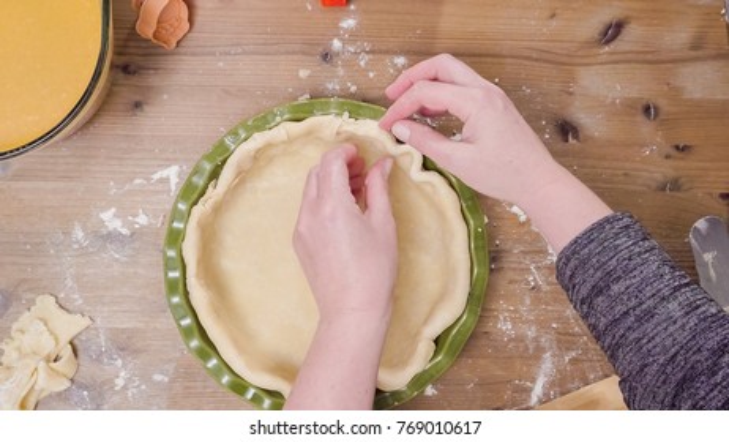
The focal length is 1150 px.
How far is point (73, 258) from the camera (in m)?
0.970
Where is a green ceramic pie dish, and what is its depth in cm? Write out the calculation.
Location: (212, 174)
Edges: (171, 218), (480, 307)
Span in the image = √((480 - 171)² + (307 - 218)²) = 322 px
Real span ≈ 26.5 cm
Distance from the camera = focal length × real span / span in the image = 1150 × 26.5 / 322 = 94.6 cm
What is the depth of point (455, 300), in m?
0.943
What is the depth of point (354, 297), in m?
0.861
